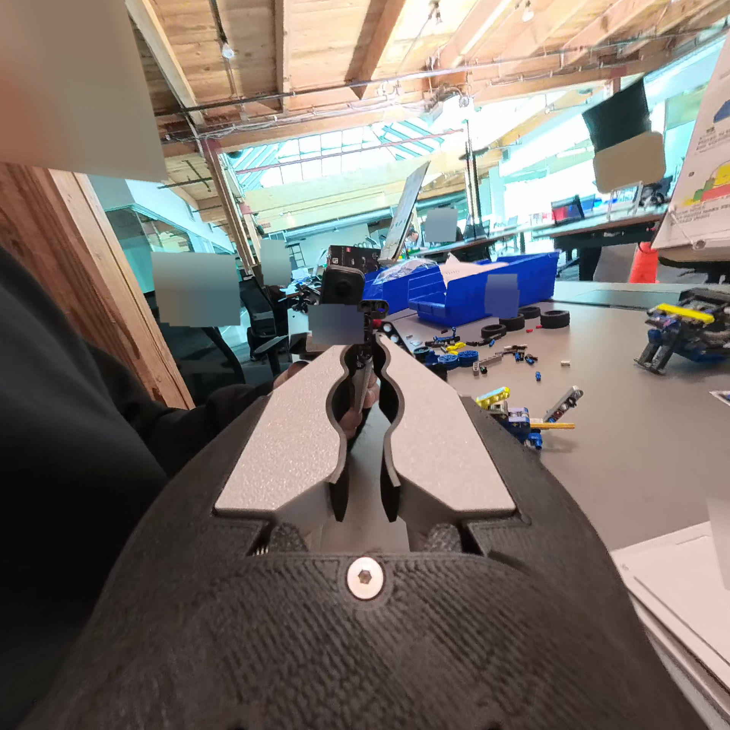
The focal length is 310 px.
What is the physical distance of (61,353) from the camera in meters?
0.231

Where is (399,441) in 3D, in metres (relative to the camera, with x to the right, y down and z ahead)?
(0.009, 0.020, 0.079)

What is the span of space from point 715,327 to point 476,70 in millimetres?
6283

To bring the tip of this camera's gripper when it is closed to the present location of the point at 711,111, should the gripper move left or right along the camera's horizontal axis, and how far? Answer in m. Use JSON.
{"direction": "right", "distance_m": 0.467}

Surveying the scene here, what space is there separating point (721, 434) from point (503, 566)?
0.308 meters

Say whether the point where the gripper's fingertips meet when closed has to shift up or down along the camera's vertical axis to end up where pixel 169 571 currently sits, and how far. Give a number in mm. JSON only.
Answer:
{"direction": "down", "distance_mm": 51}

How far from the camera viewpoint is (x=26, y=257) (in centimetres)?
60.6

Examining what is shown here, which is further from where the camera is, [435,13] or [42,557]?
[435,13]

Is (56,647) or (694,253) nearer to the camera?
(56,647)

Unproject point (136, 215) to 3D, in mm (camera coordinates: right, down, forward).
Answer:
(-3427, -2251, 4597)

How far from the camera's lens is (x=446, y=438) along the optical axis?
8.0 cm

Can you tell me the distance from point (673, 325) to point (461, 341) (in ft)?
0.977

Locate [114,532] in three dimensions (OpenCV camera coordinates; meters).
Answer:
(-0.157, 0.106, 0.192)

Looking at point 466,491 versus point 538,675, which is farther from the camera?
point 466,491

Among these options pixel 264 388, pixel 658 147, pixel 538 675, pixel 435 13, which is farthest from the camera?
pixel 435 13

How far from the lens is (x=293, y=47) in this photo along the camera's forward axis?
3.685 metres

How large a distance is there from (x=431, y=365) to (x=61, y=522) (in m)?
0.377

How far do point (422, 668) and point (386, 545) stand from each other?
0.622 ft

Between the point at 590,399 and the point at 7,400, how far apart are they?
0.450 m

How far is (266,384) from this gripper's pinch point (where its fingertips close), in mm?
192

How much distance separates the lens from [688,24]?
183.48 inches

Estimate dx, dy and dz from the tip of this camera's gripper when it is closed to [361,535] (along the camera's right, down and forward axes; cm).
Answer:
(-0.3, 13.9, 7.1)

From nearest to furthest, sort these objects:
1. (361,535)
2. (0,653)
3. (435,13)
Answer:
(0,653)
(361,535)
(435,13)

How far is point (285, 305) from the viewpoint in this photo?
11.130 ft

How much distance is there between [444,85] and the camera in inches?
182.11

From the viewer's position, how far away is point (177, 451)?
312mm

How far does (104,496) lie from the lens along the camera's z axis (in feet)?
0.637
